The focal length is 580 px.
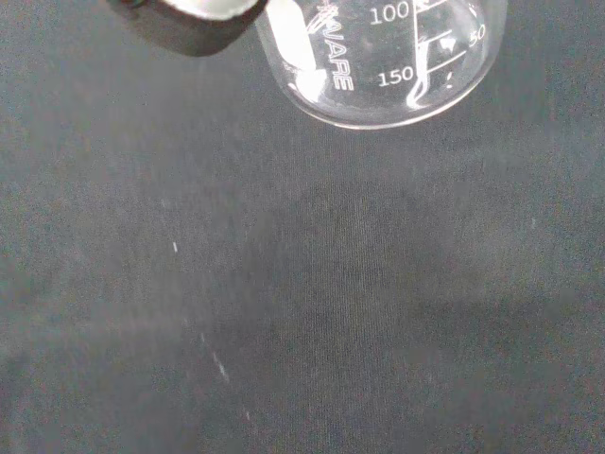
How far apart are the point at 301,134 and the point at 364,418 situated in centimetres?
10.8

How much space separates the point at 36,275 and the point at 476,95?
0.561 feet

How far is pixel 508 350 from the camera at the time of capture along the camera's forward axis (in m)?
0.163

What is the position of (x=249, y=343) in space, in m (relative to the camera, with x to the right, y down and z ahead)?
(-0.017, 0.035, 0.176)

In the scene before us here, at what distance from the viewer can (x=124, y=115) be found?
0.789ft

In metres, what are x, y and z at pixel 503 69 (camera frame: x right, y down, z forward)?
(0.075, -0.060, 0.220)

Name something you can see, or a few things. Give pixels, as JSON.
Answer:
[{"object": "beaker", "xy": [379, 66]}]

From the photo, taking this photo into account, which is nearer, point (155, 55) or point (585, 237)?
point (585, 237)

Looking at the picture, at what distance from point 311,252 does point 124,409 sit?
0.074 meters

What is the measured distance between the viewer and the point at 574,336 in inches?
6.38

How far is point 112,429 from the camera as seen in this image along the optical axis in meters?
0.169

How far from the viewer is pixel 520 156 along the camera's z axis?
0.648 feet

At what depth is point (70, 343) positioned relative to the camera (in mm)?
186

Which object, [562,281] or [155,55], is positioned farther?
[155,55]

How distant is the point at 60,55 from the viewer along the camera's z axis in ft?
0.884

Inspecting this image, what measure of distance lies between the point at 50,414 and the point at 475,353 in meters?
0.126

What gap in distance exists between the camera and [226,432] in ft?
0.535

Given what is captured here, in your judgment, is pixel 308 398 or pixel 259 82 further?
pixel 259 82
